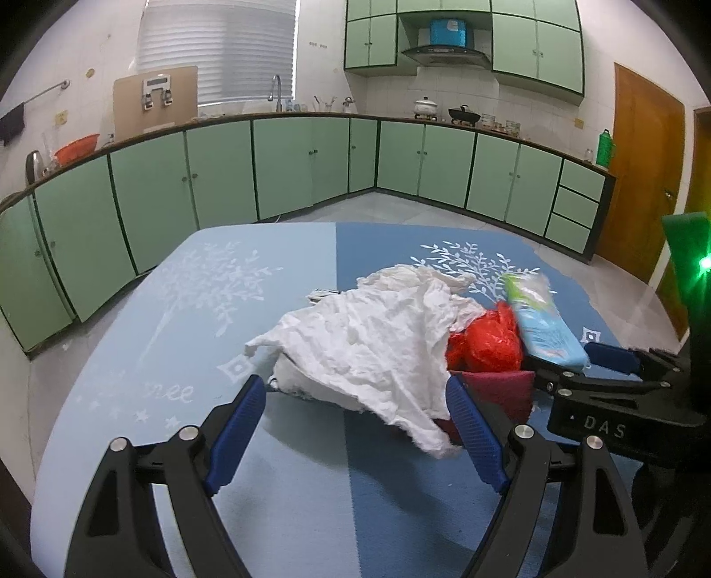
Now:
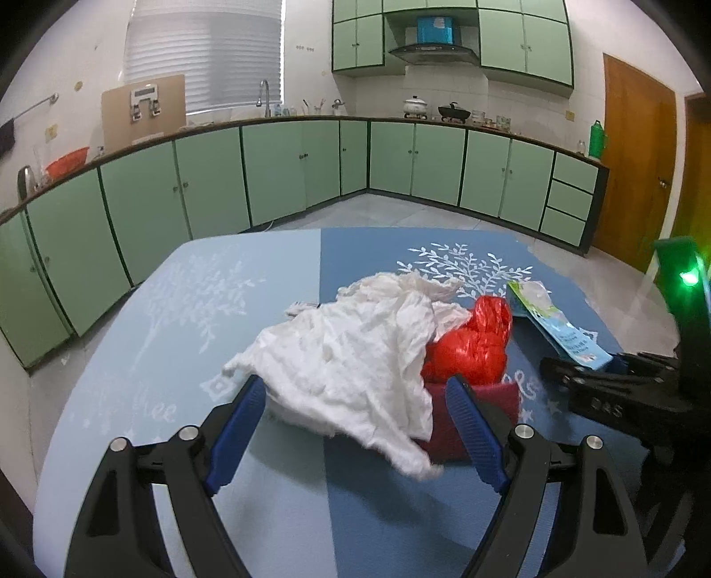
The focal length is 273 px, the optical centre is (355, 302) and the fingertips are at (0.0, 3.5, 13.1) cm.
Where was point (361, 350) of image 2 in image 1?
[387, 333]
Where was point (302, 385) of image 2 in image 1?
[328, 364]
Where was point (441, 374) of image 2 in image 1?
[460, 361]
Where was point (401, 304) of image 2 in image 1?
[425, 289]
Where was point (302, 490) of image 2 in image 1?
[323, 468]
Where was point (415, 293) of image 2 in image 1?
[437, 280]
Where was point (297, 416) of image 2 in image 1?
[325, 392]
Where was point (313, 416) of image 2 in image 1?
[340, 393]
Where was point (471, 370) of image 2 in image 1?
[491, 355]
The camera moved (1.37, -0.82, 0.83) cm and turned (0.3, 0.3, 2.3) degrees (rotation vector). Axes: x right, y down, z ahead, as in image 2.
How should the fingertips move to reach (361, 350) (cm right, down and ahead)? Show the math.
Match in image 1: (387, 333)
Lens distortion: small
Corrected for the turn = (387, 333) rotated by (-0.3, -0.3, -2.3) degrees = (387, 333)
Disparity in x = 387 - 361 = 26 px
Pixels from centre = 387 - 355 = 32 px
Depth = (focal length · move right - pixels from centre · move ahead) / disparity = (273 · 1.37 - 32 · 0.83) / 26 = (374.01 - 26.56) / 26 = 347.45 / 26 = 13.4 cm
Right of the camera = (x - centre x) · depth / focal length = (361 - 355) · 13.4 / 273 = 0.3 cm
Down from the camera = (y - centre y) · depth / focal length = (350 - 302) · 13.4 / 273 = 2.4 cm
From the fingertips = (right, down, depth) - fingertips = (0.3, 2.4, 13.4) - (0.0, 3.5, 13.1) = (0.3, -1.1, 0.3) cm
Is that point where the fingertips would close? maybe
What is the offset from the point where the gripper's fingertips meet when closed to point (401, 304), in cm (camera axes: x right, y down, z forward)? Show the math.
Match in image 1: (425, 289)
Lens distortion: small
Corrected for the turn = (425, 289) rotated by (-0.3, -0.3, -2.3) degrees = (423, 288)
Disparity in x = 423 - 401 = 22 px
Pixels from centre = 423 - 355 = 68 px
Depth = (focal length · move right - pixels from centre · move ahead) / disparity = (273 · 1.37 - 68 · 0.83) / 22 = (374.01 - 56.44) / 22 = 317.57 / 22 = 14.4 cm
Right of the camera = (x - centre x) · depth / focal length = (401 - 355) · 14.4 / 273 = 2.4 cm
Down from the camera = (y - centre y) · depth / focal length = (304 - 302) · 14.4 / 273 = 0.1 cm
From the fingertips = (right, down, depth) - fingertips = (2.4, 0.1, 14.4) - (0.0, 3.5, 13.1) = (2.4, -3.4, 1.3) cm
Is that point where the fingertips would close? no
